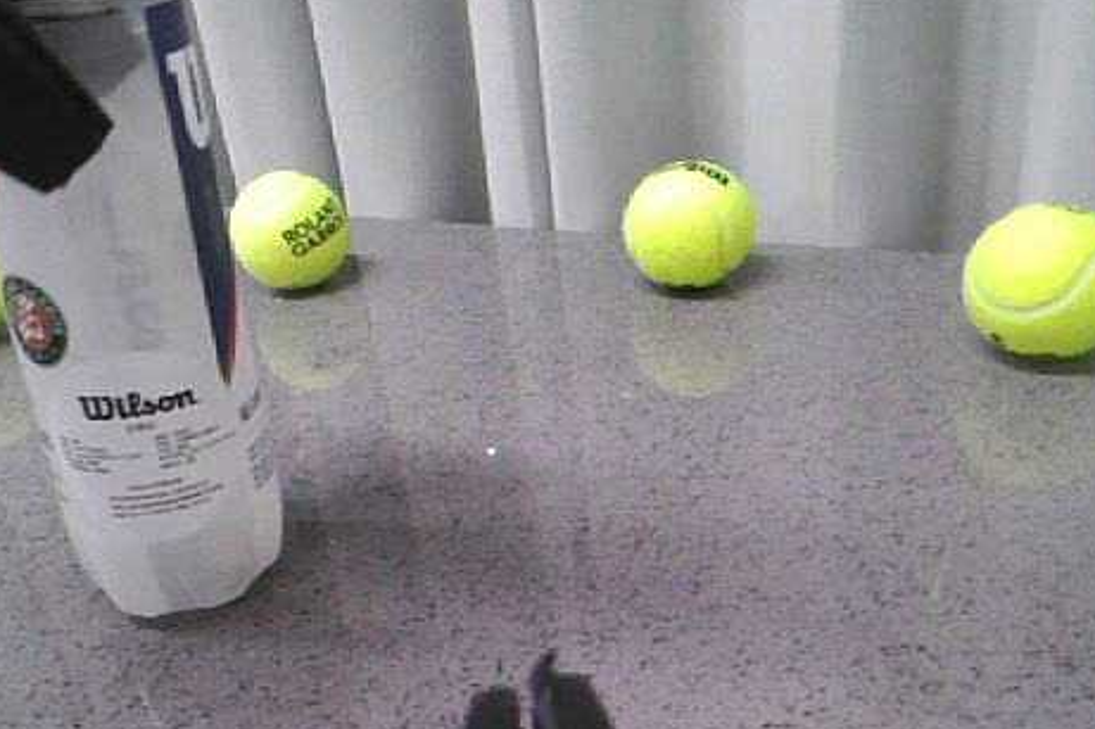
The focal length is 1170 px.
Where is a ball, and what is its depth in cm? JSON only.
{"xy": [1051, 274], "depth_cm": 48.3}
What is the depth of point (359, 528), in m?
0.461
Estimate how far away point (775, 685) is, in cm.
35.9
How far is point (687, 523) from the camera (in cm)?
43.9
